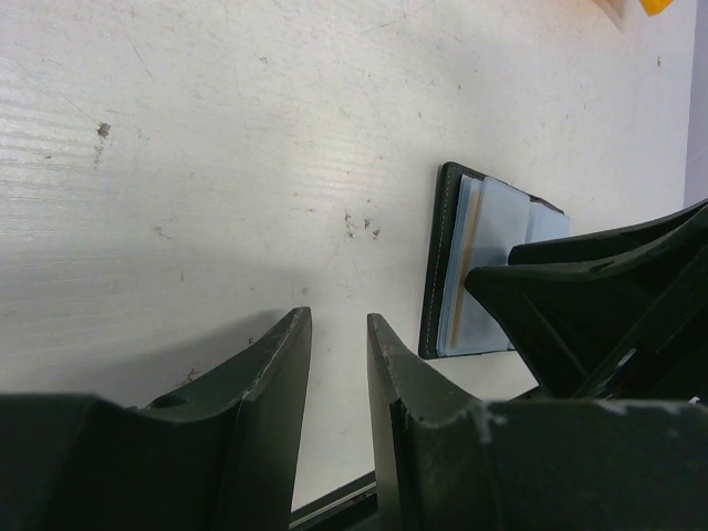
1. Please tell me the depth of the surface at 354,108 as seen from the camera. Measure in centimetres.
about 18.4 centimetres
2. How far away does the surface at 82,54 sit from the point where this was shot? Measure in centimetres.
about 11.6 centimetres
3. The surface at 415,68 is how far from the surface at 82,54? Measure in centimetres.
about 14.4 centimetres
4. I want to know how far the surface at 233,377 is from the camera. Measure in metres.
about 0.087 metres
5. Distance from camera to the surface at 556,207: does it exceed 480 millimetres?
no
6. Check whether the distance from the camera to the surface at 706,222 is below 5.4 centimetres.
no
